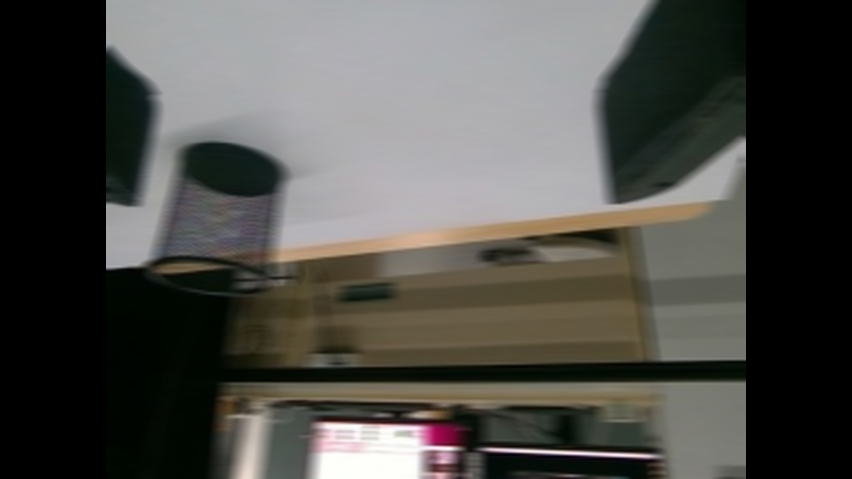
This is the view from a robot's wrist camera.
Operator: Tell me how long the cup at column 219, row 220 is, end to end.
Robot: 5 inches.
